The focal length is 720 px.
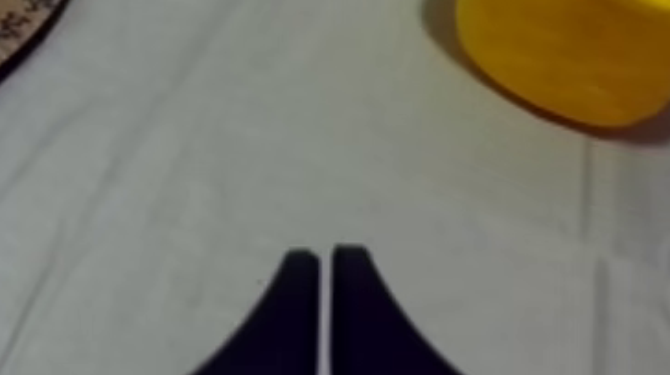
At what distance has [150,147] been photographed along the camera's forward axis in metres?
0.323

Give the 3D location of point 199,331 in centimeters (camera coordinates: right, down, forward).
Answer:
(-5.3, 5.7, 27.5)

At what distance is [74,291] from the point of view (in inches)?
10.70

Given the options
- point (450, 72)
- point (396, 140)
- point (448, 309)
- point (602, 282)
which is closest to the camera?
point (448, 309)

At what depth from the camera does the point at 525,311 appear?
1.031 ft

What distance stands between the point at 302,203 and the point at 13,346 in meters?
0.142

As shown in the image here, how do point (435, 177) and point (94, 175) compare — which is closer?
point (94, 175)

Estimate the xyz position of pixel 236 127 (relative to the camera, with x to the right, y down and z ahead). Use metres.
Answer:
(-0.047, -0.029, 0.342)

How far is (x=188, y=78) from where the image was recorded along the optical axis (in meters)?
0.353

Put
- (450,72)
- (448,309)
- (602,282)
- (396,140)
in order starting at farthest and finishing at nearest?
(450,72) > (396,140) > (602,282) > (448,309)

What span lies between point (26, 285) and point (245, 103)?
0.467ft

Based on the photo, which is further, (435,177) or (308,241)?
(435,177)

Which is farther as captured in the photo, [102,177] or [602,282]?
[602,282]

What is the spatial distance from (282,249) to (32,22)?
0.579ft

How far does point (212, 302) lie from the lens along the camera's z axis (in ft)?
0.933

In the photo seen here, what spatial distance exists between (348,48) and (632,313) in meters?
0.208

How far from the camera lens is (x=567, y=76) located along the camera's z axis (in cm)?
36.7

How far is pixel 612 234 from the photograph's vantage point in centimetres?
35.4

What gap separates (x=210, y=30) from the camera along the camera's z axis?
1.238 feet

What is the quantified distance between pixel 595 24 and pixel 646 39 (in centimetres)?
2.8

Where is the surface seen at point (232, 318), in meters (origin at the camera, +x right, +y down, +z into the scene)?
(-0.041, 0.053, 0.281)

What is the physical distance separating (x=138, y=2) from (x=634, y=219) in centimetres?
29.7

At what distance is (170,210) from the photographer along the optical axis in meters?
0.306
